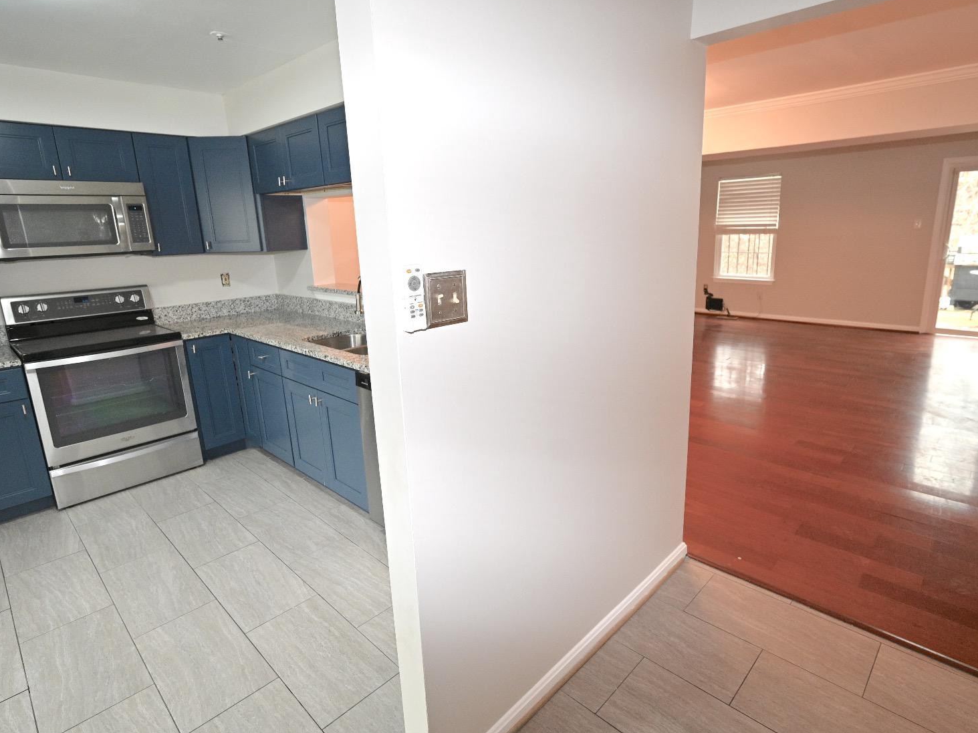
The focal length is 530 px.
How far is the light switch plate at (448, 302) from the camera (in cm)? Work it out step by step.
Opposite edges: (445, 271), (445, 325)
Actual size ≈ 12.8 cm
Size in pixels = 325 - 271 = 54 px
Depth = focal length · actual size / size in pixels = 530 · 12.8 / 54 = 125.6 cm
